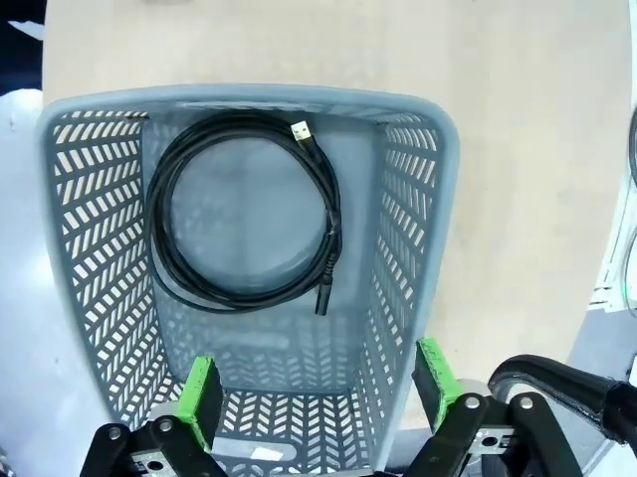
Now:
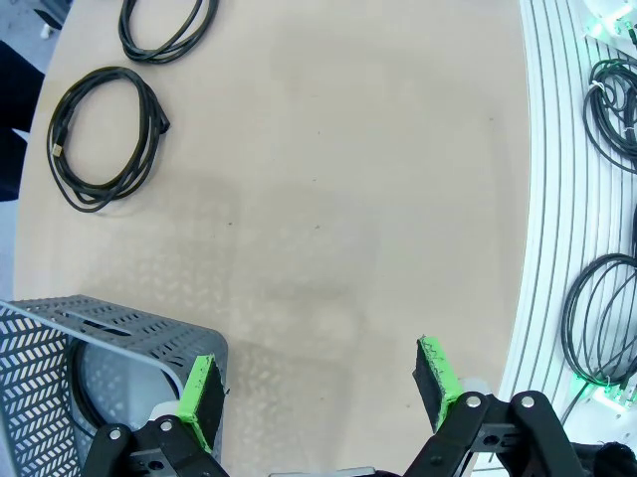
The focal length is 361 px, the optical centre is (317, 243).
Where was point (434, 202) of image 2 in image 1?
out of view
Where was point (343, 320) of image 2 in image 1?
[508, 99]
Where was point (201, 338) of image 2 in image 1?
[374, 116]
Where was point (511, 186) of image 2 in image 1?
[617, 0]
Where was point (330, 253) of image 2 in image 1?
[491, 28]
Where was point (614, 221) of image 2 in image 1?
out of view
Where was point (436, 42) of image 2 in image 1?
out of view
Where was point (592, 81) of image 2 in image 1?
out of view
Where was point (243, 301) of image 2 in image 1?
[403, 77]
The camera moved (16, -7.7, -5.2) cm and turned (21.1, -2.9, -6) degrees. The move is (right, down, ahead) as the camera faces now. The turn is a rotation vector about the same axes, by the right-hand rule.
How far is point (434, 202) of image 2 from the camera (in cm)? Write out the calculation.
Match in image 1: out of view, so can't triangulate
Depth ~ 32.5 cm
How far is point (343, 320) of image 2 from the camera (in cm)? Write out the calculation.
Match in image 1: (508, 99)
Lens distortion: too large to triangulate
Depth ~ 33.0 cm
